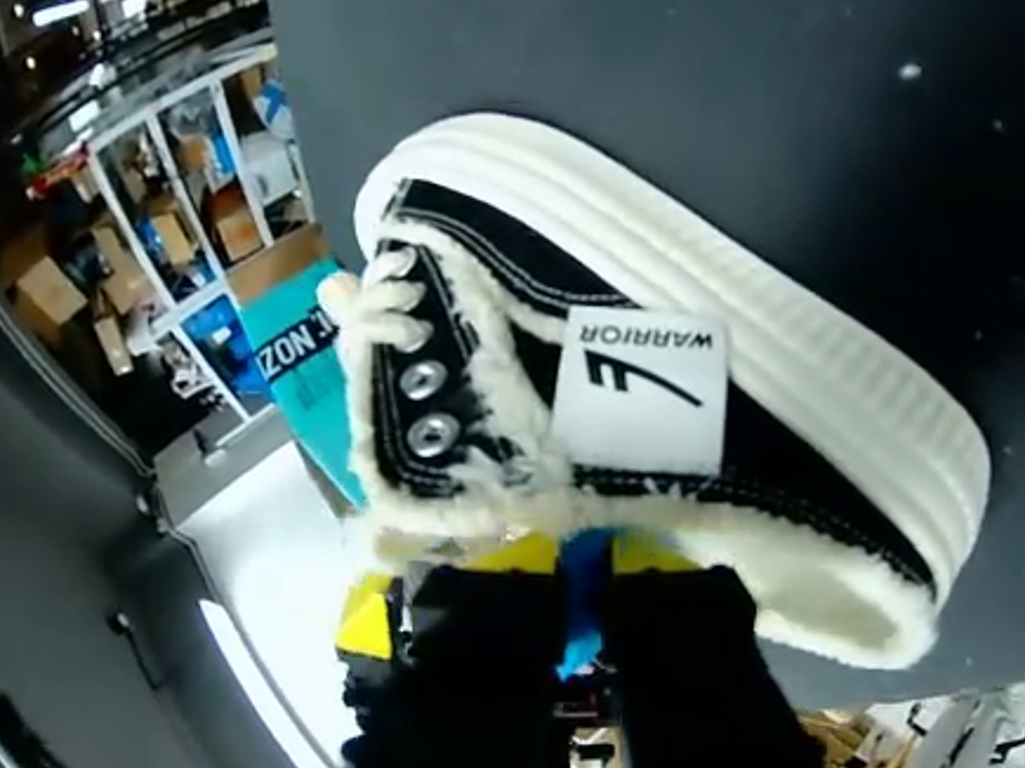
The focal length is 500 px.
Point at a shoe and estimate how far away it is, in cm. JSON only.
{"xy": [844, 493], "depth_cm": 9.2}
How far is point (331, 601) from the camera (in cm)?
279.8
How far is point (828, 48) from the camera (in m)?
0.079
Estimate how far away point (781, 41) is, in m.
0.086
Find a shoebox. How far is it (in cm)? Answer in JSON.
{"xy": [312, 375], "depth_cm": 44.8}
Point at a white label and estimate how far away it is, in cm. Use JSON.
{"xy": [642, 387], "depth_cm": 10.4}
